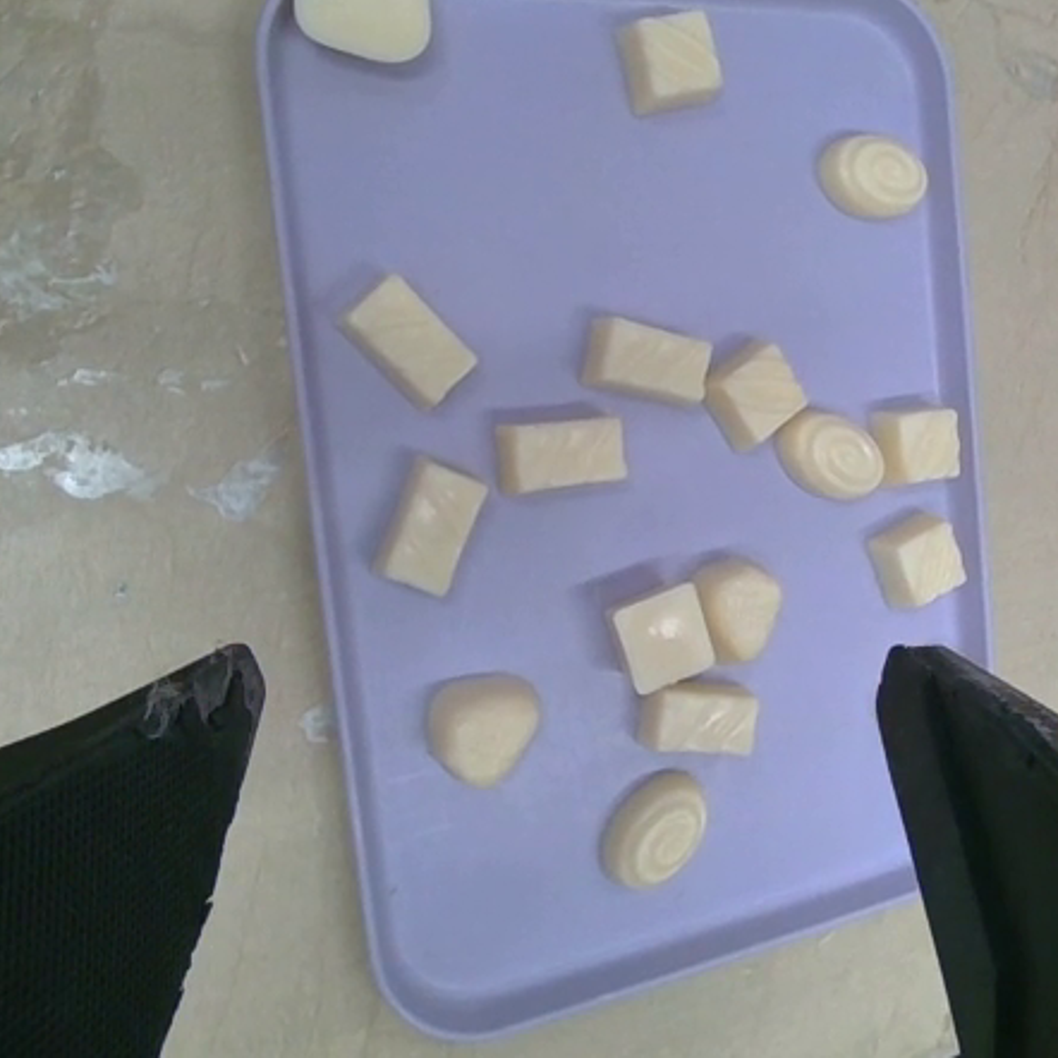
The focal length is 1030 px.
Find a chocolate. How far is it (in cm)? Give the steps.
Location: (647, 360)
Opposite edges: (586, 347), (708, 375)
Apparent size = √((708 − 586)² + (375 − 347)²) = 125 px
True size ≈ 3.7 cm
Depth = focal length × true size / apparent size = 1030 × 3.7 / 125 = 30.5 cm
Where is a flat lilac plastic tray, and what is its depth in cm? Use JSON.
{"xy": [573, 197], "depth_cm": 30.4}
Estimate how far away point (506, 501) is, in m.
0.301
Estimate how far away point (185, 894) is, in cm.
12.0
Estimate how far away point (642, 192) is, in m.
0.313
